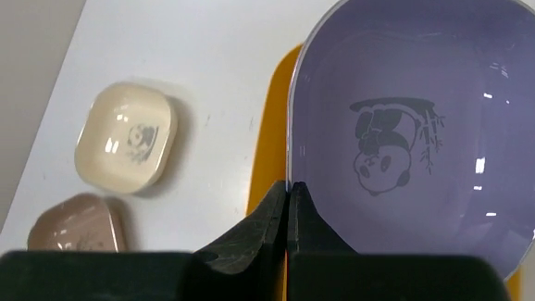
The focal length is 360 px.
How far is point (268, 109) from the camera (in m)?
0.33
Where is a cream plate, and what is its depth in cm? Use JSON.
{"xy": [128, 137], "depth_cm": 51.4}
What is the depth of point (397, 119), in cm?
17.1
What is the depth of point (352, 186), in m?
0.17
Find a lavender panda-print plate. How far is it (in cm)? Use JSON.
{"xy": [435, 108], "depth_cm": 17.4}
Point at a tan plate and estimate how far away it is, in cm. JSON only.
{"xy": [79, 225], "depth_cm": 50.2}
